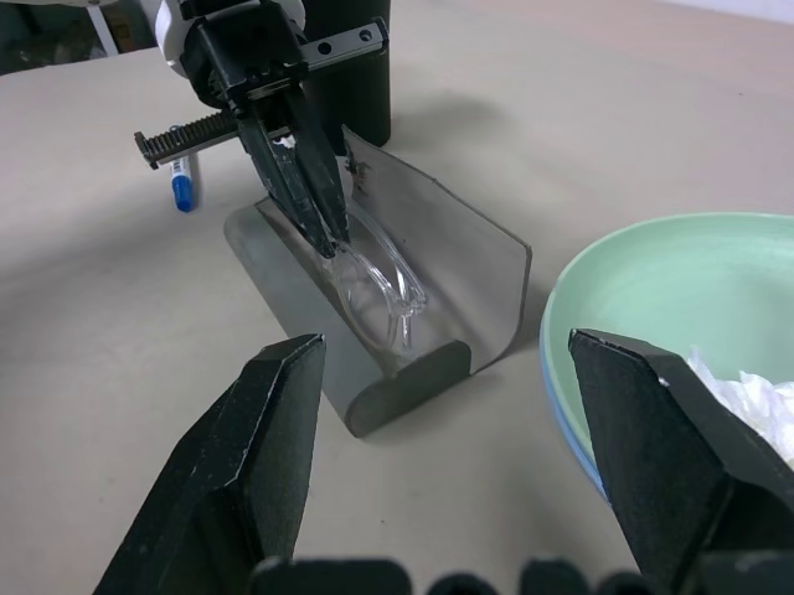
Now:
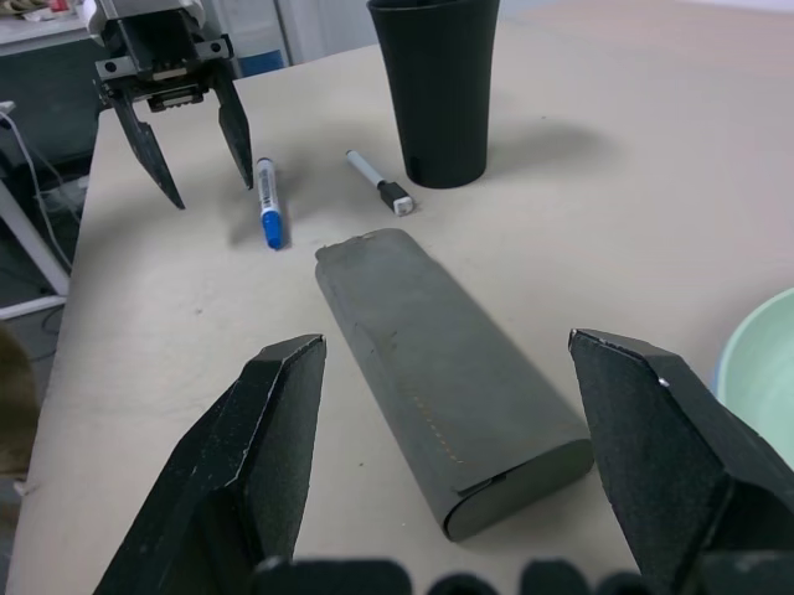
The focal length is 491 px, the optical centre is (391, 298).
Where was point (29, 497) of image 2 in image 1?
out of view
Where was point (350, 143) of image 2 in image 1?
hidden
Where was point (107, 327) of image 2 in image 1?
[7, 288]
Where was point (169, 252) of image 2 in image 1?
[74, 215]
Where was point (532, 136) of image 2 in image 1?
[436, 108]
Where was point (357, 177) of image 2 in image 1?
hidden
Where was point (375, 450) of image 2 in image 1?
hidden
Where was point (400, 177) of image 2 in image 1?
hidden
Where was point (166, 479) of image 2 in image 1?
on the gripper
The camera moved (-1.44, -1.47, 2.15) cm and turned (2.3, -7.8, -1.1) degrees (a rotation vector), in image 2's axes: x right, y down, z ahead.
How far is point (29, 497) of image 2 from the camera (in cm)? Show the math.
In image 1: out of view, so can't triangulate
Depth by eye ≈ 19.4 cm
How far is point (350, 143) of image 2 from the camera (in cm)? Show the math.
In image 1: hidden, so can't triangulate
Depth by eye ≈ 41.1 cm
